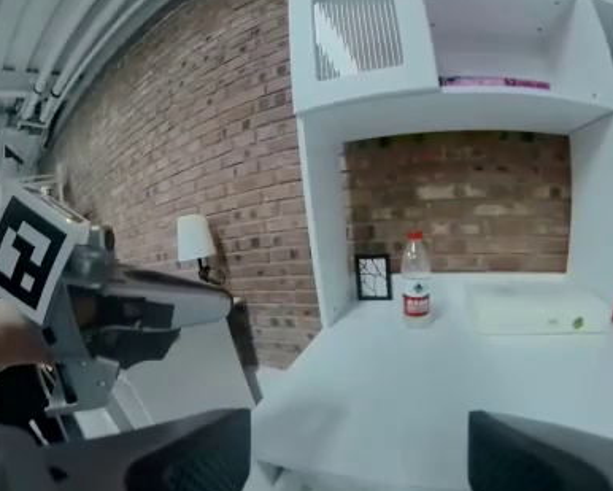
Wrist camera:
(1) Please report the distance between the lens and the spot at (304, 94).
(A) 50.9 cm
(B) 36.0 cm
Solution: A
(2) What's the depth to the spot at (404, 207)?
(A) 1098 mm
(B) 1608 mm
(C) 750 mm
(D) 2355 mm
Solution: C
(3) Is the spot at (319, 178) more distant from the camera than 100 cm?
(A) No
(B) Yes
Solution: A
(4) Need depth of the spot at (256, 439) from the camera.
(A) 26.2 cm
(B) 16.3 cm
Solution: A
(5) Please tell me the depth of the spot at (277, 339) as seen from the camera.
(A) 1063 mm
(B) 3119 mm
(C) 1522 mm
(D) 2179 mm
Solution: A
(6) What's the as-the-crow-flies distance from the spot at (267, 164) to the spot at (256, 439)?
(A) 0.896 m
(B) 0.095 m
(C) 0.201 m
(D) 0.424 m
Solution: A
